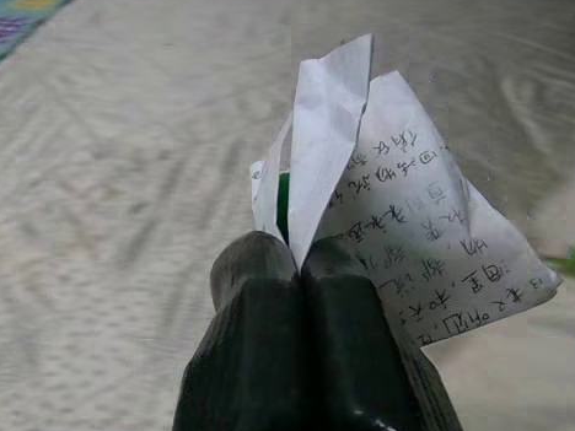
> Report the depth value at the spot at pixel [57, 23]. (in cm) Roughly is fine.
108
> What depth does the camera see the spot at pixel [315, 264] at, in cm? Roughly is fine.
8
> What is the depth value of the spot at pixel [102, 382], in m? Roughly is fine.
0.42
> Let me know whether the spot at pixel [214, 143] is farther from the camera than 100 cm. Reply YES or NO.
NO
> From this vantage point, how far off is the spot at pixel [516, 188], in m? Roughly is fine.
0.64
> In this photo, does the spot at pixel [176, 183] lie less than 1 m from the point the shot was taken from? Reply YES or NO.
YES
